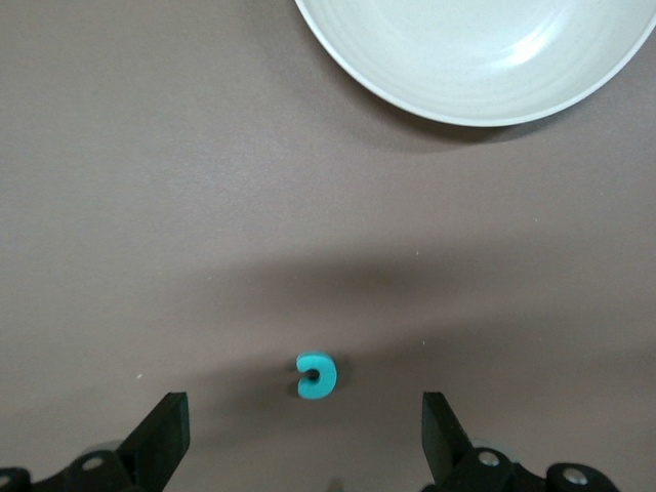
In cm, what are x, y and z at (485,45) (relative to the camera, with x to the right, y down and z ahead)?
(8.2, -10.9, 21.0)

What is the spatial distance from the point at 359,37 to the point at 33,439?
0.277 m

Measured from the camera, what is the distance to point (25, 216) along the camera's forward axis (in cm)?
20.6

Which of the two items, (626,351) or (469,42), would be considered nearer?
(469,42)

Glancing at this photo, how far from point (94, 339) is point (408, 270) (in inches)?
6.93

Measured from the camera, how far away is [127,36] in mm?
201

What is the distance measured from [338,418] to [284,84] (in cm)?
18.8

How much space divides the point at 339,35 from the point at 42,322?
215mm

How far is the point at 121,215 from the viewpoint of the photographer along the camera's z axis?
20.9cm

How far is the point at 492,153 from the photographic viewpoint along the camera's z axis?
22.0 cm

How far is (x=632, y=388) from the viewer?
241 millimetres

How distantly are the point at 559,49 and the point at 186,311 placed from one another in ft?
0.796

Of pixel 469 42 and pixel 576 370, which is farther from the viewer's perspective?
pixel 576 370

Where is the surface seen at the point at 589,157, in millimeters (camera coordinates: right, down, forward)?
(147, -53, 224)

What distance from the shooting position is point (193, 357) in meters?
0.219

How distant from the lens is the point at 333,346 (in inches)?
8.84

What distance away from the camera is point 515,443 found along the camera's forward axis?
238 mm

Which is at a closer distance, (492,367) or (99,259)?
(99,259)

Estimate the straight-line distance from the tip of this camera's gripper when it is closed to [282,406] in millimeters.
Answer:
69

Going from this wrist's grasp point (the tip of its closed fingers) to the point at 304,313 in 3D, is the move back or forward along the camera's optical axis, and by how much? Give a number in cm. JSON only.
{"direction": "forward", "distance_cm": 5.7}

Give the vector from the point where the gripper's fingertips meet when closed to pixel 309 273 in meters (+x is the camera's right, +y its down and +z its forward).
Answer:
(-0.002, -0.050, 0.055)

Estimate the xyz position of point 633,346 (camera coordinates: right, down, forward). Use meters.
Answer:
(0.183, 0.058, 0.238)

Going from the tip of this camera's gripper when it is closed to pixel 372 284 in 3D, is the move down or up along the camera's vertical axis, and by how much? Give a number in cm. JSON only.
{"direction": "up", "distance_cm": 4.3}

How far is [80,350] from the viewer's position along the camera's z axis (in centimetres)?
21.4

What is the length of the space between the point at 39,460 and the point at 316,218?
203 millimetres
